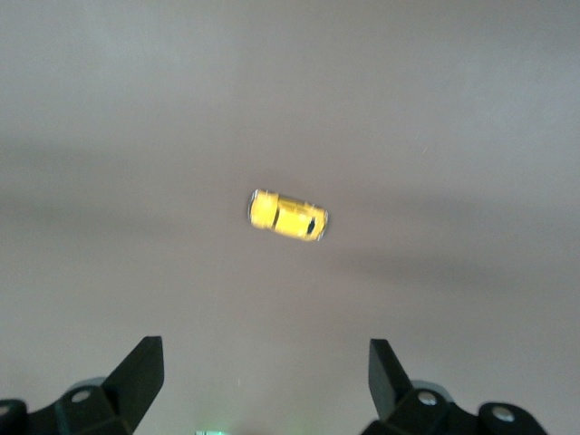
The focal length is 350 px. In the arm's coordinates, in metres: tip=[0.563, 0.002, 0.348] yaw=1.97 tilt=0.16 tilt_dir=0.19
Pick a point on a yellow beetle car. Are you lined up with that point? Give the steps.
Yellow beetle car: at (283, 215)
Spot straight below the gripper: (290, 194)
Offset right in the picture ≈ -0.008 m
Offset up in the picture ≈ -0.022 m
Picture right, in the arm's axes = (cos(yaw), sin(yaw)) = (cos(1.97), sin(1.97)) = (-0.389, 0.921)
Picture up, in the arm's axes = (-sin(yaw), cos(yaw)) = (-0.921, -0.389)
Move = offset right · picture right + offset up · picture up = -0.008 · (-0.389, 0.921) + (-0.022) · (-0.921, -0.389) = (0.023, 0.001) m
Target = tip + move = (0.563, 0.002) + (0.023, 0.001) = (0.586, 0.003) m
Length of the move = √(0.023² + 0.001²) = 0.023 m
Lined up (within 0.02 m)? 0.023 ≥ 0.02, so no
